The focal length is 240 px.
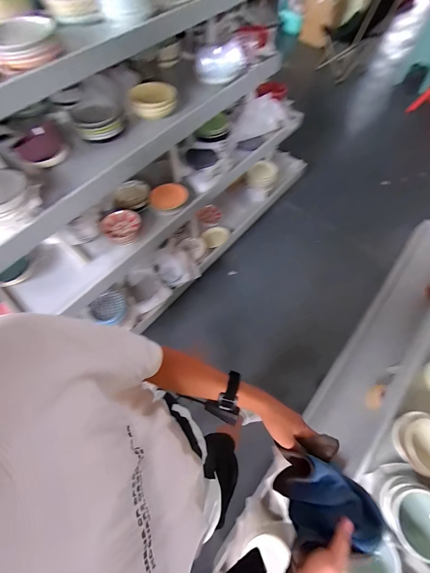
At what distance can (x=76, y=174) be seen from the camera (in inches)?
40.31

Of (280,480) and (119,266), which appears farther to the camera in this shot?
(119,266)

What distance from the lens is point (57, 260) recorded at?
118.3 cm

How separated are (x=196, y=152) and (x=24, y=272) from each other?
3.514ft

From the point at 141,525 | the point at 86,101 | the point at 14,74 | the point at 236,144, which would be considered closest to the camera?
the point at 141,525

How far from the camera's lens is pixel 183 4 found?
0.853 m

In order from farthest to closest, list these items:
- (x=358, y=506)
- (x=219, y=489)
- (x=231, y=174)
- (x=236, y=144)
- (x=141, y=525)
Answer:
(x=236, y=144), (x=231, y=174), (x=219, y=489), (x=358, y=506), (x=141, y=525)

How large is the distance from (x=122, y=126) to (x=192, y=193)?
496 mm

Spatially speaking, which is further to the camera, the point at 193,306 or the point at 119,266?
the point at 193,306

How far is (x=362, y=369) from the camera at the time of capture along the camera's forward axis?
130.8cm

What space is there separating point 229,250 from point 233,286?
27.4 cm

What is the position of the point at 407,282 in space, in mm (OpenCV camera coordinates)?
(1441, -27, 1797)

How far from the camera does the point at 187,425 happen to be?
19.60 inches

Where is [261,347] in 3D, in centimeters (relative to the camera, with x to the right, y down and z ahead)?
(33.9, 44.7, 176.1)

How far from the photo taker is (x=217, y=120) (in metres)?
1.216

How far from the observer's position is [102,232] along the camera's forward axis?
46.94 inches

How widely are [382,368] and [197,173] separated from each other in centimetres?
142.6

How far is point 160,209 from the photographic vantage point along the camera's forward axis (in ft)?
4.238

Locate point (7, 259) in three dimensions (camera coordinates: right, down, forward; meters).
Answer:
(-0.831, -0.109, 0.963)

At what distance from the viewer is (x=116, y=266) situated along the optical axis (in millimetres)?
1191

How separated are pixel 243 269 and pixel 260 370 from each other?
0.756 metres

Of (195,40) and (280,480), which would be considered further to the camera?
(195,40)

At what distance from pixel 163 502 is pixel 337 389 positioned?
131.1cm
